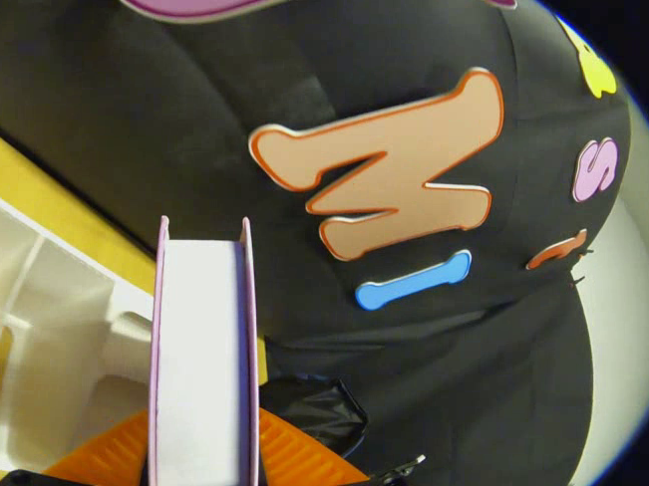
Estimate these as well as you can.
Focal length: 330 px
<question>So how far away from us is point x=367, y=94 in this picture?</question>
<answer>29.7 centimeters.</answer>
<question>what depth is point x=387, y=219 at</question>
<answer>47.4 centimeters.</answer>
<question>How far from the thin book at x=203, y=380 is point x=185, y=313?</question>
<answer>3.0 centimeters.</answer>
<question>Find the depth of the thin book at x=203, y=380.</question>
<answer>9.6 centimeters.</answer>
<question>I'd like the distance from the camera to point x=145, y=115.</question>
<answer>27.8 centimeters.</answer>
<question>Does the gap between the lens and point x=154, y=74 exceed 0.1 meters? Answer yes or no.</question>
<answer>Yes.</answer>
